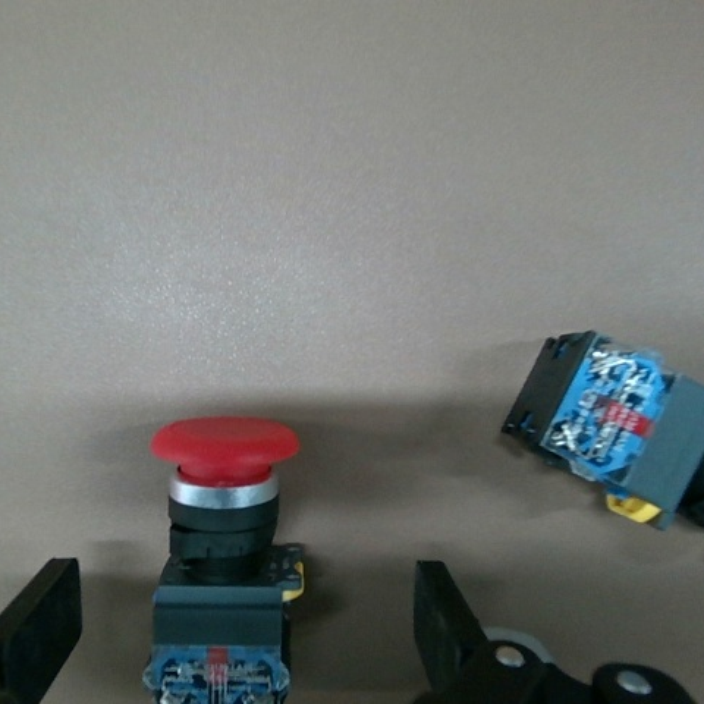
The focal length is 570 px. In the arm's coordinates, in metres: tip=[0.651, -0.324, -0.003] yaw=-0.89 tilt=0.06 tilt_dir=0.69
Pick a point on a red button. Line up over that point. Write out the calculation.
Red button: pixel (222, 506)
Spot straight below the gripper: (249, 573)
Gap right in the image ≈ -0.004 m
Gap up in the image ≈ 0.025 m
Image right, in the arm's axes = (cos(yaw), sin(yaw)) = (cos(-0.89), sin(-0.89)) = (0.629, -0.777)
Image up, in the arm's axes = (-sin(yaw), cos(yaw)) = (0.777, 0.629)
Move = gap right * image right + gap up * image up = -0.004 * (0.629, -0.777) + 0.025 * (0.777, 0.629) = (0.017, 0.019) m
Goal = tip + move = (0.651, -0.324) + (0.017, 0.019) = (0.668, -0.305) m
Length of the move = sqrt(0.017^2 + 0.019^2) = 0.025 m
Lined up before moving (within 0.02 m)? 0.025 >= 0.02, so no
